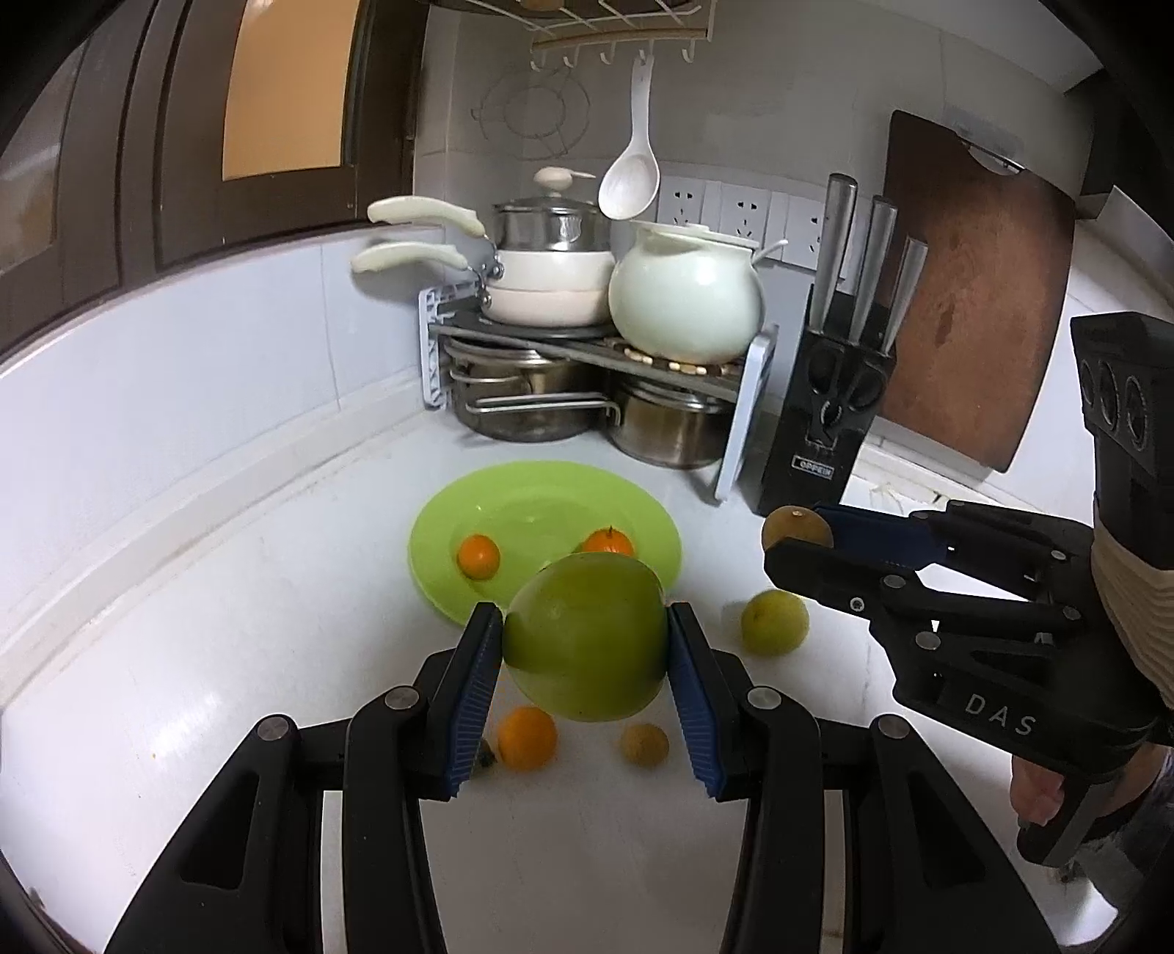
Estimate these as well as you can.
What does the green apple seen at (585, 643) measure across?

Around 4.2 cm

I want to know how far the green plate seen at (536, 508) is from the camera.

Around 41.9 cm

